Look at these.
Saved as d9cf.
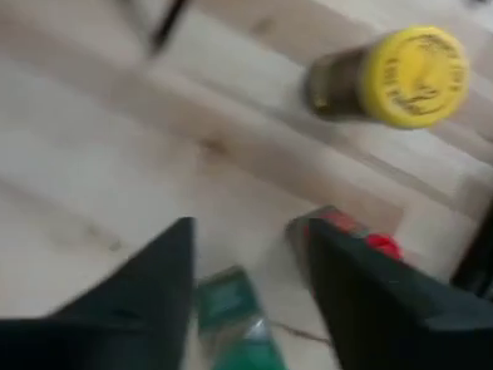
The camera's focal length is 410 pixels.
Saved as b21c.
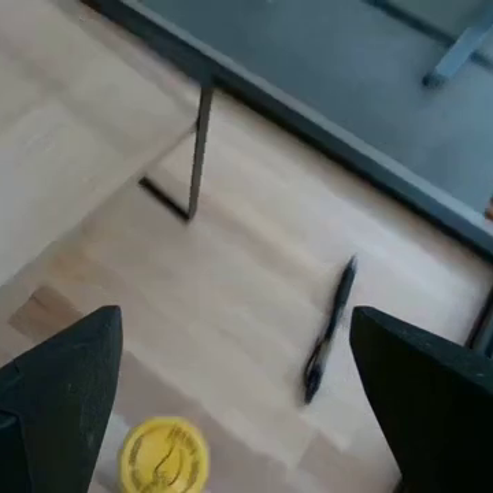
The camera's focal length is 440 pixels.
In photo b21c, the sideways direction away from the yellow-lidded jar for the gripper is right.
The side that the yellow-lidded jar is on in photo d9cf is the right.
